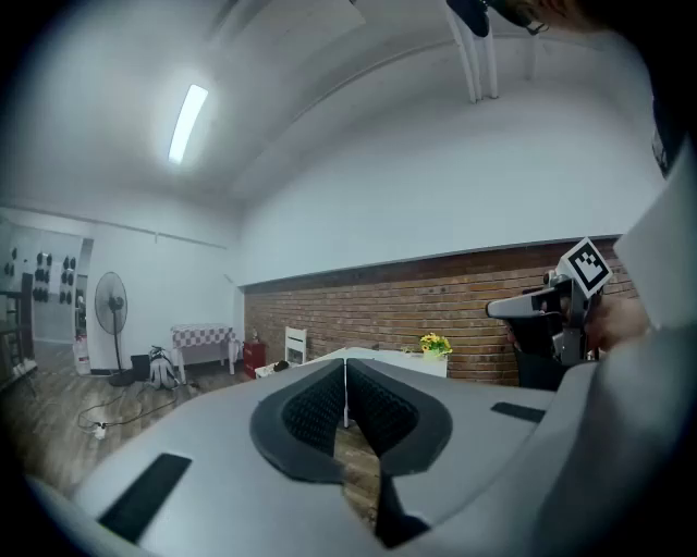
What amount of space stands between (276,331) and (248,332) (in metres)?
0.891

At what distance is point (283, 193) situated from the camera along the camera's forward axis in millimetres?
2034

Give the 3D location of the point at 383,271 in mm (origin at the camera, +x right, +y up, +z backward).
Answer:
(305, 58, -1306)

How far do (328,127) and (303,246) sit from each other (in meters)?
1.482

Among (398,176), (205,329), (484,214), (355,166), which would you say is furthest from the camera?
(205,329)

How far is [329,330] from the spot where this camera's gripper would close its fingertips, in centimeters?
151.1

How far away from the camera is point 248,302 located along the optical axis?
100.69 inches

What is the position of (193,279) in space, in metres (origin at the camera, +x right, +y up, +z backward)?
(-2.427, -0.008, -2.054)

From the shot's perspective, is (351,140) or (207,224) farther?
(207,224)

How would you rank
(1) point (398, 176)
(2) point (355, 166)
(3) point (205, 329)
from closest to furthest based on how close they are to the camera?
(1) point (398, 176)
(2) point (355, 166)
(3) point (205, 329)

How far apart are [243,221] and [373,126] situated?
269.8 cm

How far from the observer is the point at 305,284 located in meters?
1.796

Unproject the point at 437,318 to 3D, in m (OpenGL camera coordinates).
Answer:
(0.633, -0.277, -1.040)

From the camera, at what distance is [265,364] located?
213.0cm

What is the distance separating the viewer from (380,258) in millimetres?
1179

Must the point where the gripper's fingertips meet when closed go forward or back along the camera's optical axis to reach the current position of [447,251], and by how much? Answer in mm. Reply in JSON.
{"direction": "forward", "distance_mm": 818}

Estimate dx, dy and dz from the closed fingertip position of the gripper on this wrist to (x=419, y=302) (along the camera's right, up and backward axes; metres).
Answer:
(0.525, -0.124, -1.012)

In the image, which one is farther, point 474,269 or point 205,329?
point 205,329

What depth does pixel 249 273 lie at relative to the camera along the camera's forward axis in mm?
2312

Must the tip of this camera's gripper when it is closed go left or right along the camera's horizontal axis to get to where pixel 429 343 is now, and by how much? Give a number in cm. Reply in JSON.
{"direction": "right", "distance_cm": 50.4}

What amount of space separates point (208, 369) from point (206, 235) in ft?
7.223

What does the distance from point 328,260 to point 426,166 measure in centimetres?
110.6

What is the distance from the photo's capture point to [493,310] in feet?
0.620

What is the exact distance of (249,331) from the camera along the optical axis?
247.6 cm

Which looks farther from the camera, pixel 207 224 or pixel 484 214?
pixel 207 224

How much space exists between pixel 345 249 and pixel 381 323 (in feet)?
2.212

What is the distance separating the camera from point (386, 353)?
114.5cm
